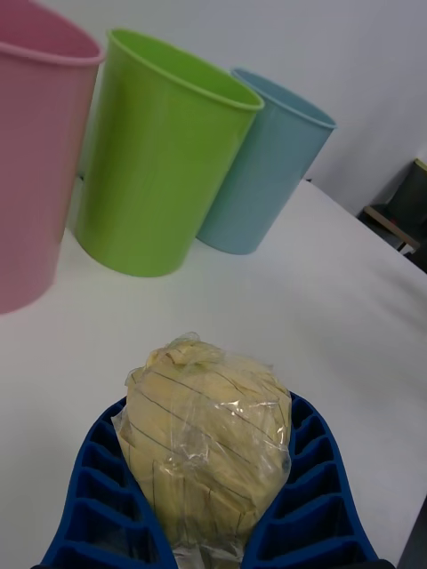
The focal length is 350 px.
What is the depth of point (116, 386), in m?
0.311
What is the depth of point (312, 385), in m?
0.409
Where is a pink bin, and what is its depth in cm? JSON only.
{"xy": [48, 76], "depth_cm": 20.2}
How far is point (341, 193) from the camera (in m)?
1.234
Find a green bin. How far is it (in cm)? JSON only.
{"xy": [164, 135], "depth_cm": 31.7}
